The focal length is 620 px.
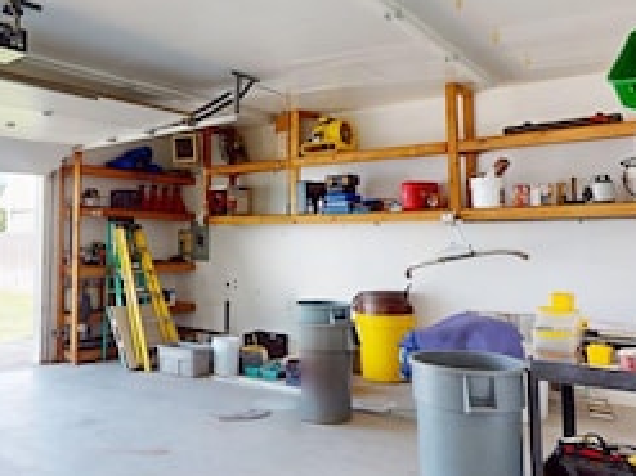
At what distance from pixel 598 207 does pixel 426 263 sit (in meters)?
1.64

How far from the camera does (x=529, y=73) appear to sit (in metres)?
6.15

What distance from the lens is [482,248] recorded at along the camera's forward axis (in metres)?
6.71

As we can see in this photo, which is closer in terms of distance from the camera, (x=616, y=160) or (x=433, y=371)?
(x=433, y=371)

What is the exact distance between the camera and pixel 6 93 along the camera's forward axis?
4.45 m

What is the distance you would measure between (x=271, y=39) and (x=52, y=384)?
390cm

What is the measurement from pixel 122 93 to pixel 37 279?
2.68 m

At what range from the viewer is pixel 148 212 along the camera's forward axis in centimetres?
763

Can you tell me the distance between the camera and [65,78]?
509 cm

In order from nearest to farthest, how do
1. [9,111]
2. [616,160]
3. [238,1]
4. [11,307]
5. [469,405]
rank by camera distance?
[469,405]
[238,1]
[9,111]
[616,160]
[11,307]

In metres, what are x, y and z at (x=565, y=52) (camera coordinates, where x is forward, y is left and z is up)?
(5.55, -1.91, 1.54)

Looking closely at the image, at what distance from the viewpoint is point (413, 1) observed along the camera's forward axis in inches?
165

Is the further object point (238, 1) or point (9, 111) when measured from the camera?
point (9, 111)

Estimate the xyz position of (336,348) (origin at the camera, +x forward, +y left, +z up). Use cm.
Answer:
(503, -6, -84)

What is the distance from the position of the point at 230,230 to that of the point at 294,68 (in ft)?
10.1

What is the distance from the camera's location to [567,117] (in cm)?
640

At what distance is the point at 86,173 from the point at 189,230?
1711 millimetres

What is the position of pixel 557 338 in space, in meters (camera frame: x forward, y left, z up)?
(4.09, -1.31, -0.56)

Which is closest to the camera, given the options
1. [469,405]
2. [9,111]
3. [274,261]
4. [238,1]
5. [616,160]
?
[469,405]

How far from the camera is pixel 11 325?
9.55 m

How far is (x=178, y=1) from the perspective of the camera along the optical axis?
3772 millimetres

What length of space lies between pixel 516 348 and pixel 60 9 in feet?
14.3

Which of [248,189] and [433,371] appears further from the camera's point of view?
[248,189]
